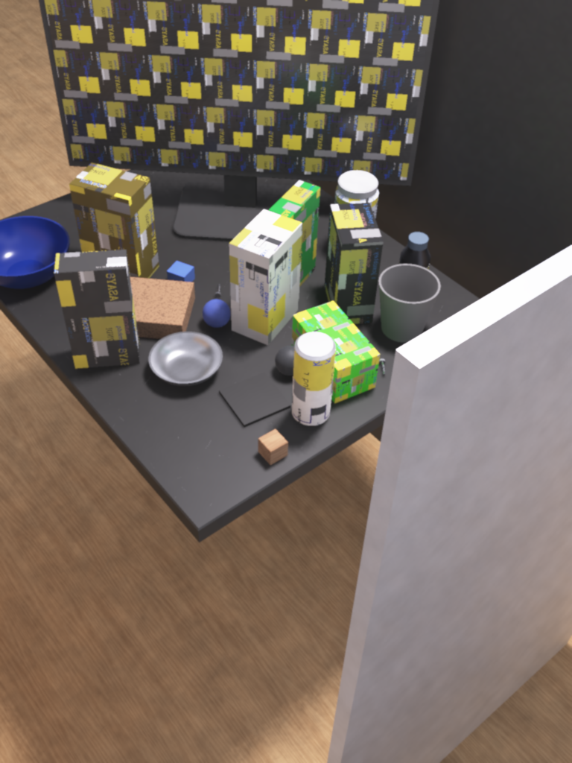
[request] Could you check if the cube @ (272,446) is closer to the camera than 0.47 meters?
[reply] No
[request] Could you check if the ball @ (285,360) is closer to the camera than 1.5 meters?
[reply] Yes
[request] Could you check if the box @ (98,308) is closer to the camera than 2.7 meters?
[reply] Yes
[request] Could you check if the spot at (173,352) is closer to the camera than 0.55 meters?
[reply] No
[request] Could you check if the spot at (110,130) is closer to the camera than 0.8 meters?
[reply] No
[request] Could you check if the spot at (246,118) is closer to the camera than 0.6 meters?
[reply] No
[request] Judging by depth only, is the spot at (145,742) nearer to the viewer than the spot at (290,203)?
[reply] No
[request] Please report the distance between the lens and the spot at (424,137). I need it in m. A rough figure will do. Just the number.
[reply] 1.4
